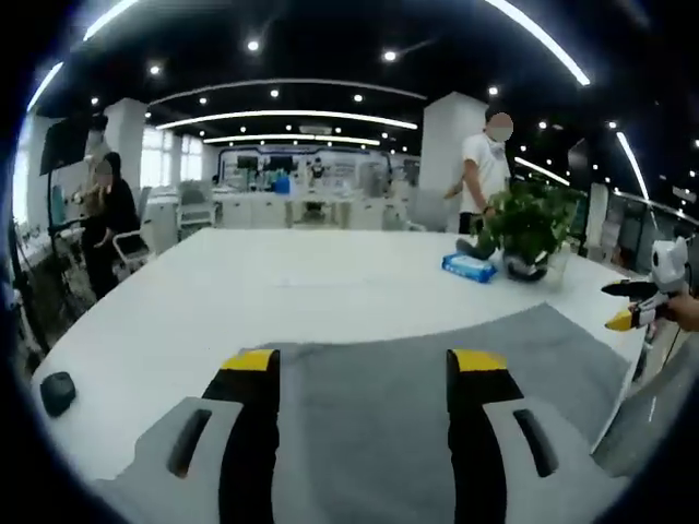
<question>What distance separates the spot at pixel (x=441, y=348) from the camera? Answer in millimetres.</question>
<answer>340</answer>
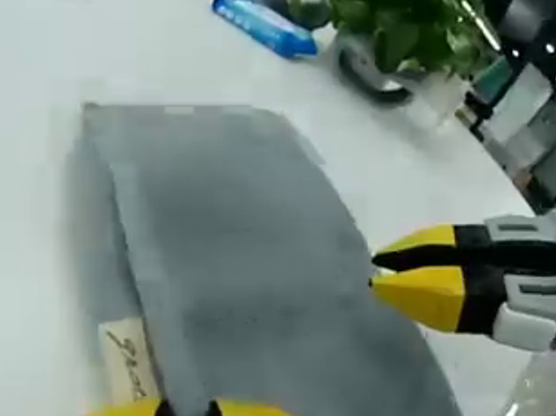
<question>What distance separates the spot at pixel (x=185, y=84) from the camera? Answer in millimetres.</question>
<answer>317</answer>
